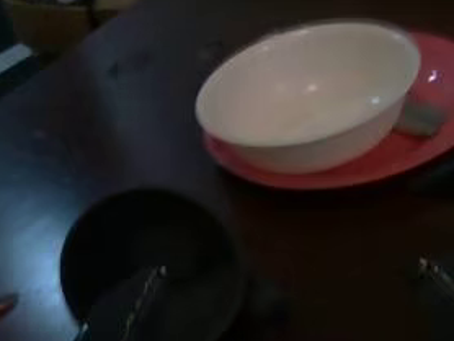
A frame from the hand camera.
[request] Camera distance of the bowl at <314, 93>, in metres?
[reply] Approx. 0.497 m
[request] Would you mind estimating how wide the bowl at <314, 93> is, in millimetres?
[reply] Approx. 148 mm
